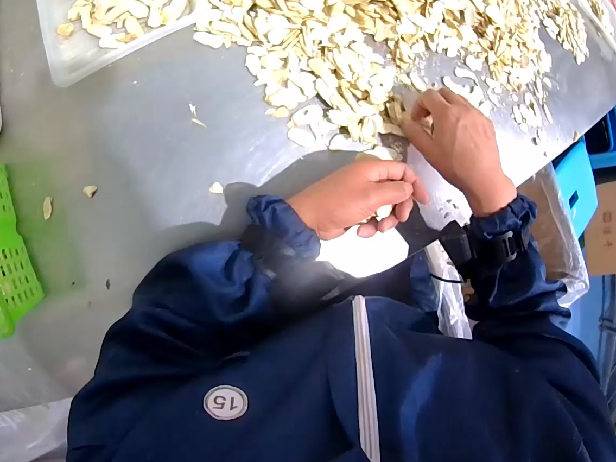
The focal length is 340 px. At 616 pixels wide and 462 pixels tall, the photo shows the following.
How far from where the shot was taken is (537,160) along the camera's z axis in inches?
18.15

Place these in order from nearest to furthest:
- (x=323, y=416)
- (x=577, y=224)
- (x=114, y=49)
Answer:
(x=323, y=416) < (x=114, y=49) < (x=577, y=224)

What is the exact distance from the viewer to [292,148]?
0.37 metres

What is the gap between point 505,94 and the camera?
432mm

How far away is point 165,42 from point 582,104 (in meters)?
0.79

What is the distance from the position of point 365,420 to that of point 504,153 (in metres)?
0.43

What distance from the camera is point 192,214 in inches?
13.82

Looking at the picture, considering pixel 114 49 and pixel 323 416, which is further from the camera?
pixel 114 49

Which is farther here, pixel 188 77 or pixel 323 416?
pixel 188 77

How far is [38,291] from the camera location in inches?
11.77

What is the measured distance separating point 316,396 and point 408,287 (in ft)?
0.98

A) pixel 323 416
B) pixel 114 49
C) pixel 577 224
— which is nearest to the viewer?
pixel 323 416

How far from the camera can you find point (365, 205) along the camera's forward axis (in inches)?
12.41

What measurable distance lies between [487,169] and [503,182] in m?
0.02

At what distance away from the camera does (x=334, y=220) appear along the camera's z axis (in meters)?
0.32

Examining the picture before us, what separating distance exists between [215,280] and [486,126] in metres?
0.32

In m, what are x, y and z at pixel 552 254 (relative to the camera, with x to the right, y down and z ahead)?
(0.609, 0.078, 0.667)

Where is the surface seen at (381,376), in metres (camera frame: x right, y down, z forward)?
(0.051, 0.101, 0.212)

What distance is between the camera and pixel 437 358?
0.23 m

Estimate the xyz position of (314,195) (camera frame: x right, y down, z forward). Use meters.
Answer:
(0.006, -0.034, 0.318)

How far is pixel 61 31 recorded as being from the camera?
0.27 metres

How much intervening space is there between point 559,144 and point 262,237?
1.829ft
